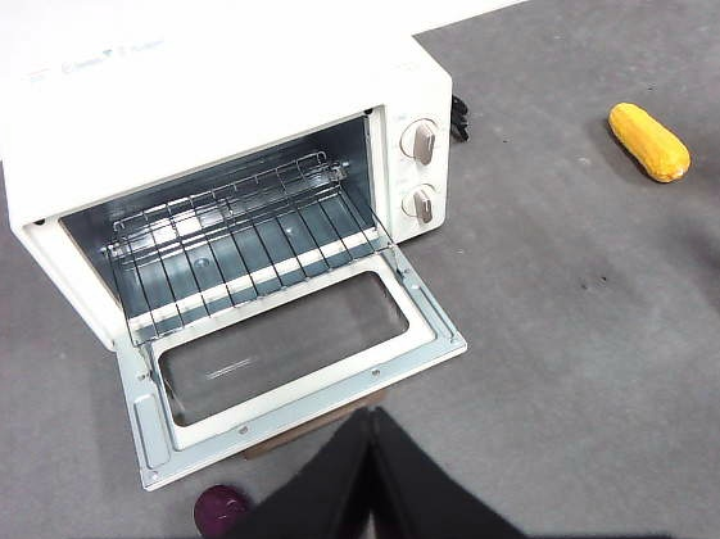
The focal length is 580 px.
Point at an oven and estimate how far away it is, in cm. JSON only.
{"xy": [218, 223], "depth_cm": 63.0}
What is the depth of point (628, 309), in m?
0.578
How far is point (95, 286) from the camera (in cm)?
49.1
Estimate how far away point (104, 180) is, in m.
0.435
